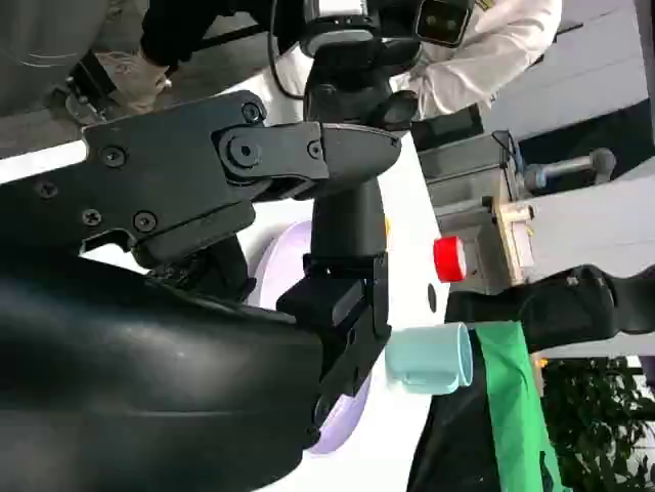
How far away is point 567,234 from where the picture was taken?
6.036 feet

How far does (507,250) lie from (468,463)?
1.044 m

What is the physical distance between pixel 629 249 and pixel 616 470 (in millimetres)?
3144

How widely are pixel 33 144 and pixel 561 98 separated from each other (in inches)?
99.94

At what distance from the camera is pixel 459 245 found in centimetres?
80.1

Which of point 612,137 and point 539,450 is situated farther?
point 612,137

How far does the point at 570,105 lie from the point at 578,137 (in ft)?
0.660

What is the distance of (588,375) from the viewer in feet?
12.693

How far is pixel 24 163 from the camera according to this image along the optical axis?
17.3 centimetres

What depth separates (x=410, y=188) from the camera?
0.726 m

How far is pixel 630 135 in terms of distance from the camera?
2.118m

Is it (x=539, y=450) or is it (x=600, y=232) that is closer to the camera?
(x=539, y=450)

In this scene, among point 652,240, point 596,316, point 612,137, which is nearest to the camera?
point 596,316

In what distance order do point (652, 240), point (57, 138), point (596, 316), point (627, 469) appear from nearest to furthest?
point (57, 138), point (596, 316), point (652, 240), point (627, 469)

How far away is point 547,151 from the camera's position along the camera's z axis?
2.345 metres

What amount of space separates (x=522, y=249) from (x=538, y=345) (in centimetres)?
60.3

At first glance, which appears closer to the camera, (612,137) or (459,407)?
(459,407)

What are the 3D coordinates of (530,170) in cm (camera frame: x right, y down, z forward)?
(104.5, -40.6, 205.4)

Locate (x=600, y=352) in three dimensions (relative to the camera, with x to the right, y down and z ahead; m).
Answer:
(1.479, 0.558, 2.154)

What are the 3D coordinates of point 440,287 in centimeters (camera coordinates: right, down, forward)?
(22.8, 7.7, 81.1)

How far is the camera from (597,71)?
219.4 centimetres

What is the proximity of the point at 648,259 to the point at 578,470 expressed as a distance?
320.8cm

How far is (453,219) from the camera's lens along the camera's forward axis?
6.022 ft
